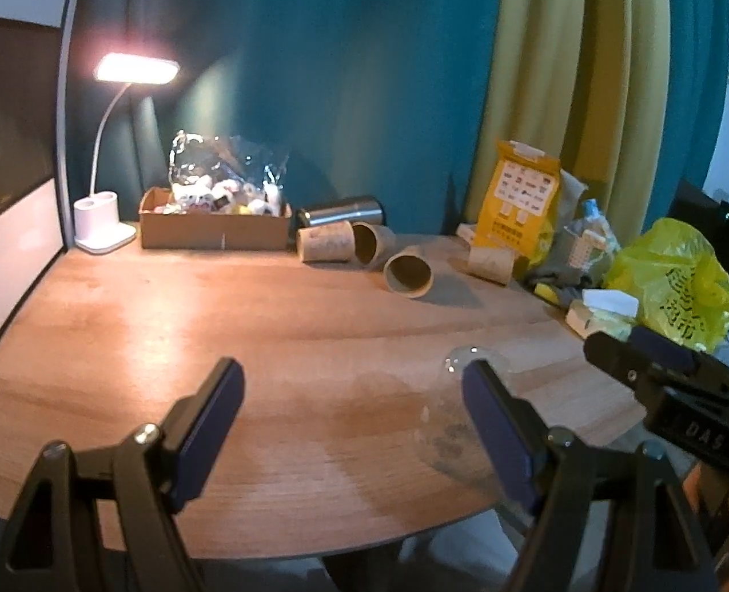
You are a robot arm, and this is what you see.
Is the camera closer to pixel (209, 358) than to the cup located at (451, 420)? No
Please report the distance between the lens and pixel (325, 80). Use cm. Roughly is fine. About 56 centimetres
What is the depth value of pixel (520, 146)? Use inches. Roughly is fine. About 23 inches
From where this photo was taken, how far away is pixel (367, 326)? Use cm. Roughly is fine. About 47 centimetres
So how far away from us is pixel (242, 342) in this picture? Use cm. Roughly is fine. About 38 centimetres
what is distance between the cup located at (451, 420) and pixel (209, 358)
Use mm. About 254 millimetres
